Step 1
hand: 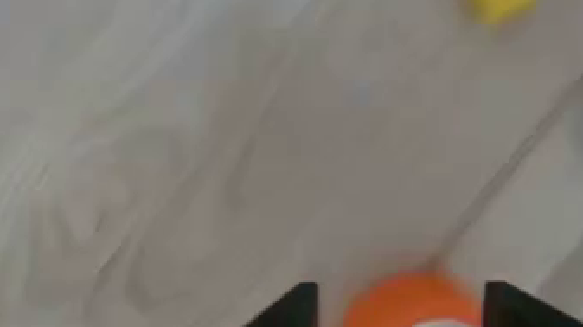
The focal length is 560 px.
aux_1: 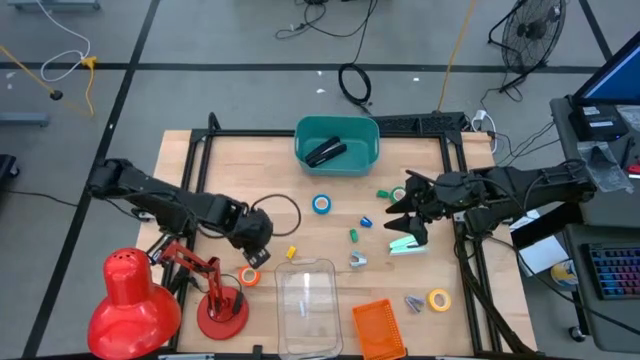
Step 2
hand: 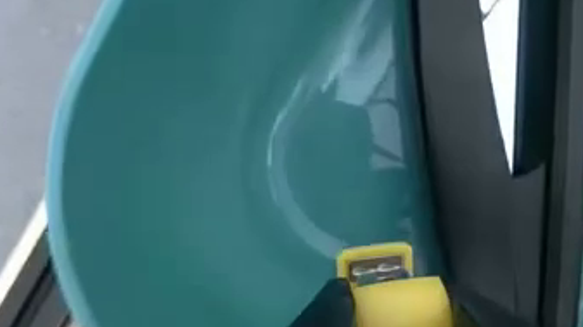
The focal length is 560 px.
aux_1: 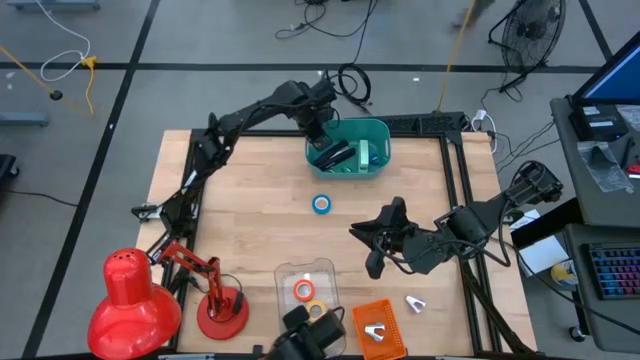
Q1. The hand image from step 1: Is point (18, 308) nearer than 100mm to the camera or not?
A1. no

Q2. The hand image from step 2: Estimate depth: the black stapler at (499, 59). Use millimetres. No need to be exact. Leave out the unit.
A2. 172

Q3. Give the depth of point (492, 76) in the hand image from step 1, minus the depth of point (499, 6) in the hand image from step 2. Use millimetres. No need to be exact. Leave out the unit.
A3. 26

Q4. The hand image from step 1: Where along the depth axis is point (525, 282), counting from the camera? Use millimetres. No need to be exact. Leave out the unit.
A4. 216

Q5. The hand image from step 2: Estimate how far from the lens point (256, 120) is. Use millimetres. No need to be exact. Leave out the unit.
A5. 191

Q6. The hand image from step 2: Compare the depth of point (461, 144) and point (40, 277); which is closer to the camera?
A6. point (461, 144)

